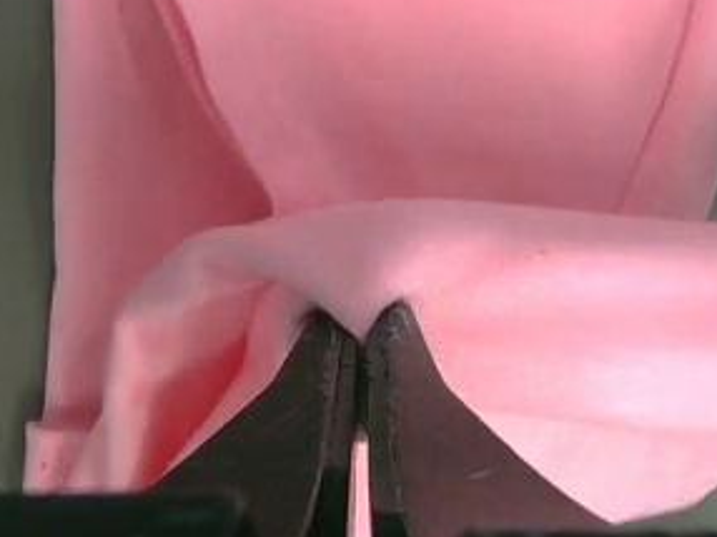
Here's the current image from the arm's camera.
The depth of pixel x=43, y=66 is 200 millimetres.
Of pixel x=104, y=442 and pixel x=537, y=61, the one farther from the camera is pixel x=537, y=61.
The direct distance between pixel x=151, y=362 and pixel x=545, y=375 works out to 78 millimetres.
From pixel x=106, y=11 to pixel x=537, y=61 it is 121 millimetres.
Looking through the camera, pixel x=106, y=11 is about 200 millimetres away.
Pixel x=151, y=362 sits 197 millimetres from the camera.
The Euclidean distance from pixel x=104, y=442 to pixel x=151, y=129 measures 68 millimetres.
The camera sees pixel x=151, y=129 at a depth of 215 millimetres.
